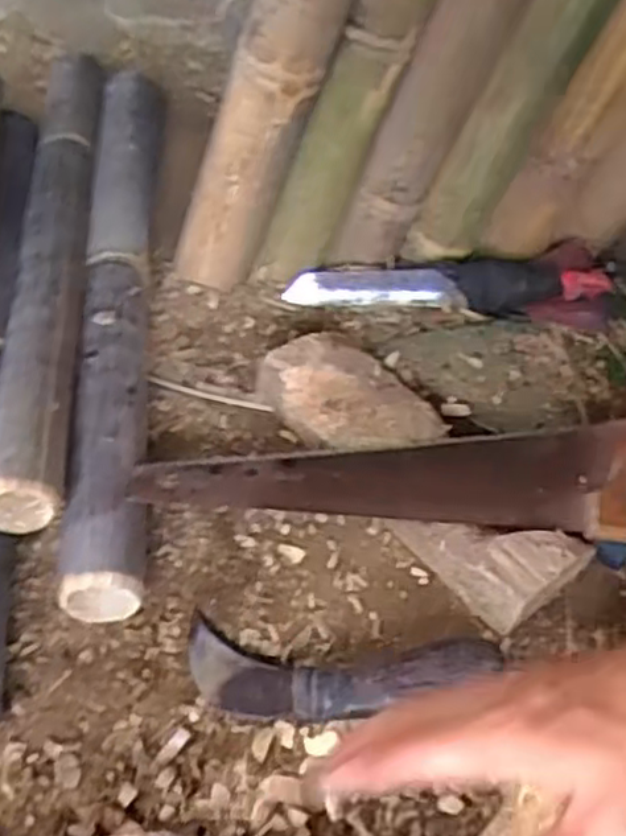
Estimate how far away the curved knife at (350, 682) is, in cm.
63.6
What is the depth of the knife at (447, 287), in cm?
90.7
